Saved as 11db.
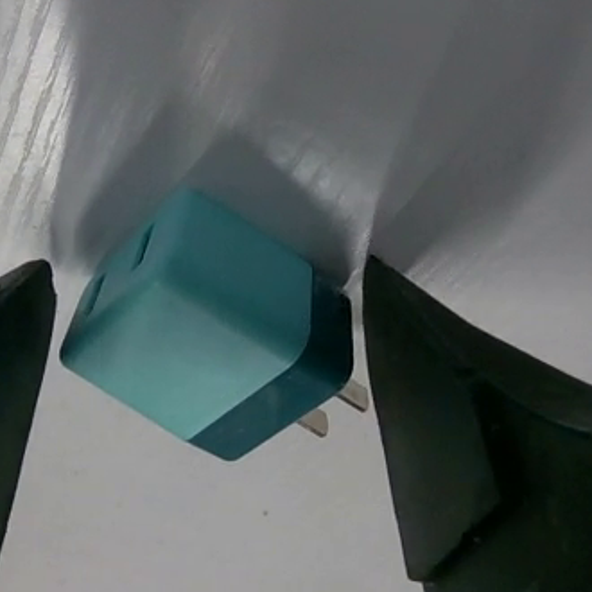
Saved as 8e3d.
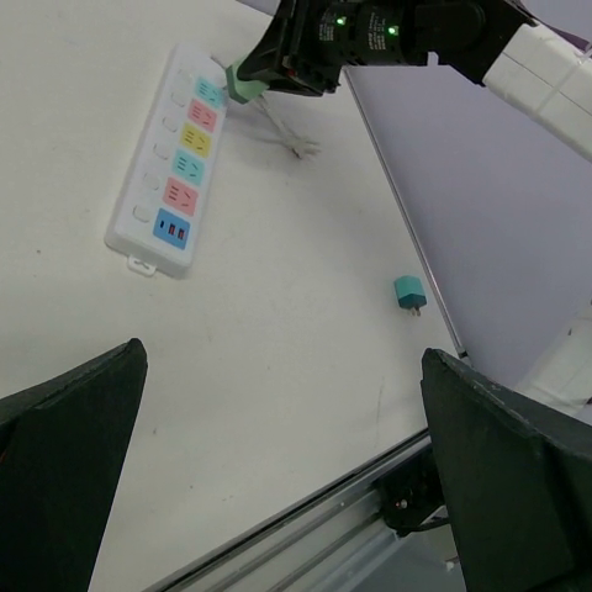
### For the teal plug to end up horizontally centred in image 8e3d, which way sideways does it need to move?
left

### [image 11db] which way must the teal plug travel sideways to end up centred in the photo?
right

